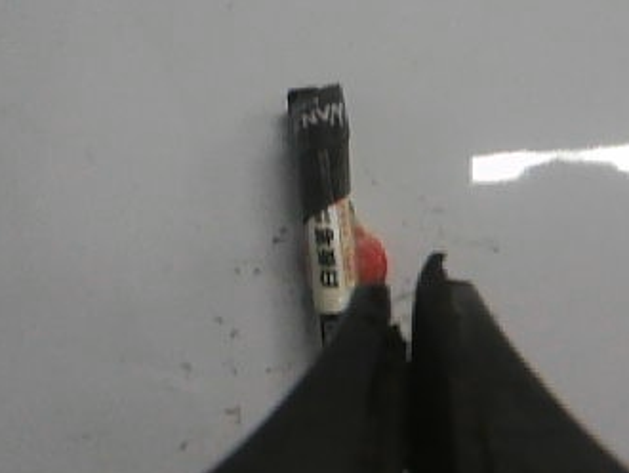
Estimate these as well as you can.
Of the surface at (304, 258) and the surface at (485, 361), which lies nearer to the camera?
the surface at (485, 361)
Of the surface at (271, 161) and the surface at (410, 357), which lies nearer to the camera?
the surface at (410, 357)
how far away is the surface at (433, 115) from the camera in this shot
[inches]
approximately 14 inches
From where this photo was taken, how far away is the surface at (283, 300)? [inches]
approximately 14 inches
